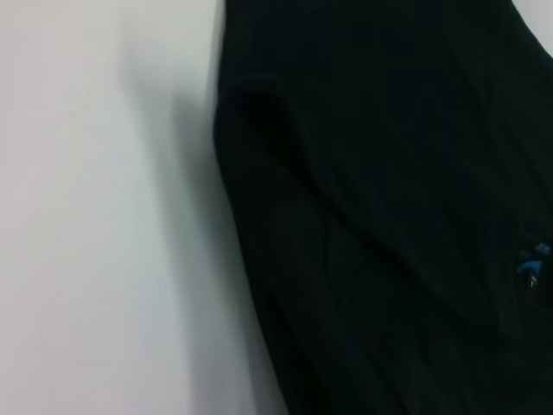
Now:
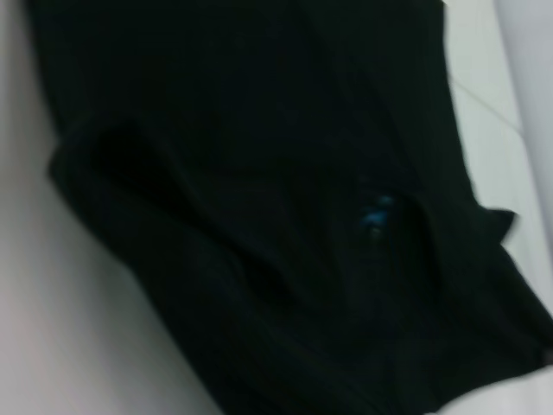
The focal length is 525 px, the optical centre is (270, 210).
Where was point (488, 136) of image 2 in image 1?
out of view
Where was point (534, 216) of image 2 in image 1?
out of view
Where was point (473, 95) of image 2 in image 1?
out of view
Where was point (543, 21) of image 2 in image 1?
out of view
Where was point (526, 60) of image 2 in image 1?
out of view
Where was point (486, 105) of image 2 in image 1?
out of view
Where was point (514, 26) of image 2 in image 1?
out of view
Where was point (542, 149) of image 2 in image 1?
out of view
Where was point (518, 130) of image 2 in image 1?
out of view
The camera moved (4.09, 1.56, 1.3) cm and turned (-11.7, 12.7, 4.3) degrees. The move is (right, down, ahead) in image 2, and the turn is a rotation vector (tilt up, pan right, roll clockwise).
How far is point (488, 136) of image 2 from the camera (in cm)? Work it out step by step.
In image 1: out of view, so can't triangulate
Depth by eye ≈ 67.2 cm
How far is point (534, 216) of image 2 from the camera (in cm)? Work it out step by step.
In image 1: out of view, so can't triangulate
Depth by eye ≈ 74.7 cm
